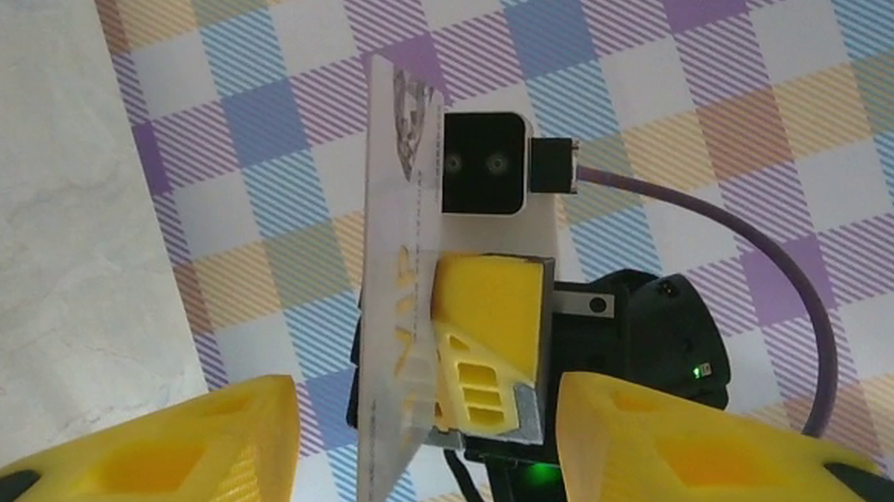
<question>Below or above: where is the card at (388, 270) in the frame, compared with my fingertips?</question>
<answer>Above.</answer>
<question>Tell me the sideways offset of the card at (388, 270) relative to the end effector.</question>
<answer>Left 0.3 inches.</answer>
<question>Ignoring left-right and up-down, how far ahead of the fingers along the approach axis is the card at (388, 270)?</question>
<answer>1.2 inches.</answer>
